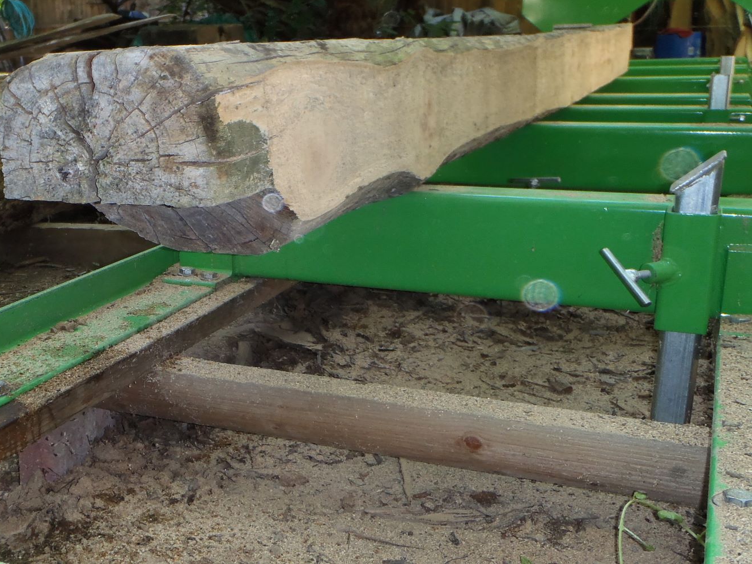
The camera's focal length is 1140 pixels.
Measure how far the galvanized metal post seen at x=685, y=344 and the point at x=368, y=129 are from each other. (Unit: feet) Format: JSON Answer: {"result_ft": 1.4}
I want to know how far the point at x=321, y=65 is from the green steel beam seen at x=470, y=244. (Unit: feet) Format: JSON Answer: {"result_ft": 1.1}
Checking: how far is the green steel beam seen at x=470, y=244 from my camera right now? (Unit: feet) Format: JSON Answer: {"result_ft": 4.5}
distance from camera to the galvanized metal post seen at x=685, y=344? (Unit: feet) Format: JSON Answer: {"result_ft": 4.2}
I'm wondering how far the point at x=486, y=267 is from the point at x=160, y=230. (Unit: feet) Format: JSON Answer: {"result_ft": 1.4}
